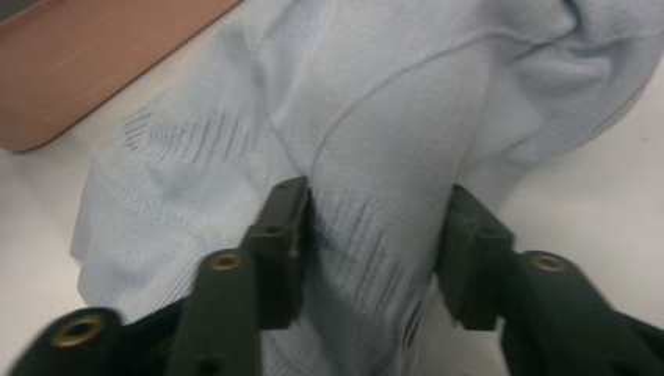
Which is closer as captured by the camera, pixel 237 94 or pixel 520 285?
pixel 520 285

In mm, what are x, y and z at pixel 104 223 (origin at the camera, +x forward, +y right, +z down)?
(145, -97, 15)

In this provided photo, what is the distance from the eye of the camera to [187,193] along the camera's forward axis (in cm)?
14.1

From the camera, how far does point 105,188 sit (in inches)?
5.95

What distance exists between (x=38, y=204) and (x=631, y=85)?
0.980 feet

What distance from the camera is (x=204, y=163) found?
0.462ft

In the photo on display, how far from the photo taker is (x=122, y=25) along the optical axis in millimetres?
238

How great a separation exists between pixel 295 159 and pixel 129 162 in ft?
0.295

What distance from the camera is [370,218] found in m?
0.085

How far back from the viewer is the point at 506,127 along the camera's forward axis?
11.7cm

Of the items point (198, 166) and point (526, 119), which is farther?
point (198, 166)

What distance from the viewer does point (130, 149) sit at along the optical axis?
0.510ft

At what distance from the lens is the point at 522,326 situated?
0.194 feet

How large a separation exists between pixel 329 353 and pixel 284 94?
85 millimetres

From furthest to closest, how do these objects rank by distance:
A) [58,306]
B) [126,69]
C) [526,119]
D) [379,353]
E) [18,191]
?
[126,69] > [18,191] > [58,306] > [526,119] > [379,353]

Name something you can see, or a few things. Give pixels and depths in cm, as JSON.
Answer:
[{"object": "garment", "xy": [376, 118], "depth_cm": 8.3}]

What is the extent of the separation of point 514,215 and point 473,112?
90 millimetres

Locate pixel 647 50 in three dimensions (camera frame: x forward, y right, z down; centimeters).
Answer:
(9.5, 8.9, -3.8)
